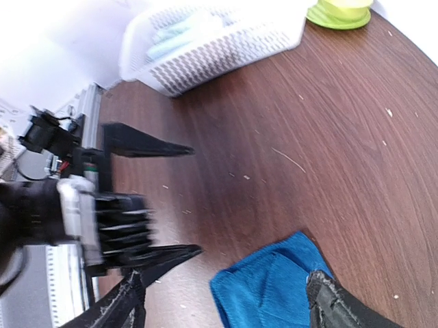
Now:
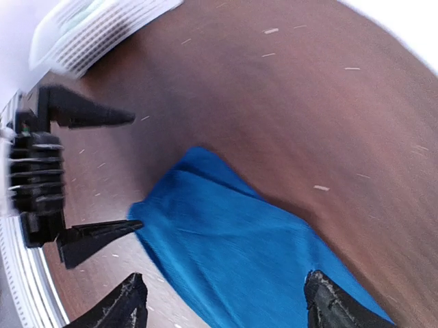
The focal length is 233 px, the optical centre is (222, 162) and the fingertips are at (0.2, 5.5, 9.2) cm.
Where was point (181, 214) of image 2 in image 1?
[270, 299]
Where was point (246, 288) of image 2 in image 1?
out of view
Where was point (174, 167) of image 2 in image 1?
[271, 248]
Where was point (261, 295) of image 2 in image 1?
out of view
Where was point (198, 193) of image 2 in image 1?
[290, 280]
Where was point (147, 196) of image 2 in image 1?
[236, 266]
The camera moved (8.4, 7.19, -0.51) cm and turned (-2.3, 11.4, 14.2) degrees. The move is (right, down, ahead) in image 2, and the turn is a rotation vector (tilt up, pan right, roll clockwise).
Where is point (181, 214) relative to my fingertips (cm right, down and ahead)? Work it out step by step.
Match in image 1: (270, 299)
Lens distortion: too large to triangulate
Depth by eye: about 25.3 cm
Right of the camera: about -4.6 cm
Down from the camera: about 5.8 cm
Offset = (right, down, depth) - fingertips = (-4.6, 5.8, 25.3) - (0.2, 5.5, 9.2) = (-4.8, 0.3, 16.1) cm
Between the fingers? no
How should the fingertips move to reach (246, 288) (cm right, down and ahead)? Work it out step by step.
Match in image 1: out of view, so can't triangulate
Depth by eye: about 21.3 cm
Right of the camera: about 2.5 cm
Down from the camera: about 12.8 cm
Offset = (right, down, depth) - fingertips = (2.5, 12.8, 21.3) - (0.2, 5.5, 9.2) = (2.3, 7.3, 12.1) cm
Between the fingers? no
